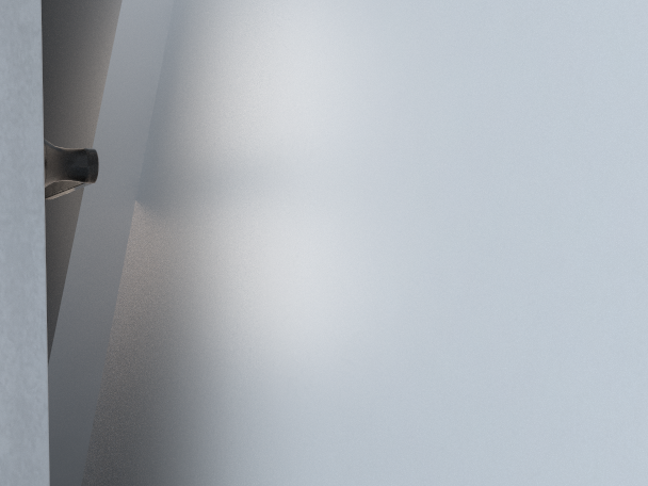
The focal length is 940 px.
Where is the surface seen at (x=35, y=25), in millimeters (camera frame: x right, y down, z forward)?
(-201, -152, 680)

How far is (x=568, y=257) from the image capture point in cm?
41

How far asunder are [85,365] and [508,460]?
69cm

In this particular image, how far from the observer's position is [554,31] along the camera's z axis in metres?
0.42

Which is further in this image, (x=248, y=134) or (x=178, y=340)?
(x=178, y=340)

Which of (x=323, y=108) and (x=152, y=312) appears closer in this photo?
(x=323, y=108)

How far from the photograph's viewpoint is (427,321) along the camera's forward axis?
1.64ft

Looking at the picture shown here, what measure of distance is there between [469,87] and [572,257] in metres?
0.11

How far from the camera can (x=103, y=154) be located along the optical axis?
0.90 m

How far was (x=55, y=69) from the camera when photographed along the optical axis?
3.22 feet

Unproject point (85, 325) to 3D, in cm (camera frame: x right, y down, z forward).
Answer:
(-25, 9, 100)

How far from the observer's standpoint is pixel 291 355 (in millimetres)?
642

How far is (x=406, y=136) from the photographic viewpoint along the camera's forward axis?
52cm

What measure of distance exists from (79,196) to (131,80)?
0.42 ft

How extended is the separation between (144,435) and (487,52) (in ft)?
1.97

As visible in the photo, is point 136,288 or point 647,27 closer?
point 647,27

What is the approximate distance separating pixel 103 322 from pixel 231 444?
1.08 feet

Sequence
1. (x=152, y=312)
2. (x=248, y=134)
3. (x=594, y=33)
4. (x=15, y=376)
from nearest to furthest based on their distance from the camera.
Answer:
1. (x=594, y=33)
2. (x=15, y=376)
3. (x=248, y=134)
4. (x=152, y=312)

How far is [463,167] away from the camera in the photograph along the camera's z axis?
473 mm

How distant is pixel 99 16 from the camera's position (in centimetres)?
87

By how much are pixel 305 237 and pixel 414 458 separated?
7.1 inches

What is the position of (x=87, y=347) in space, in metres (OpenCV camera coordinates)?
(-0.25, 0.11, 1.02)

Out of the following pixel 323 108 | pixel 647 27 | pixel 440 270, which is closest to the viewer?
pixel 647 27
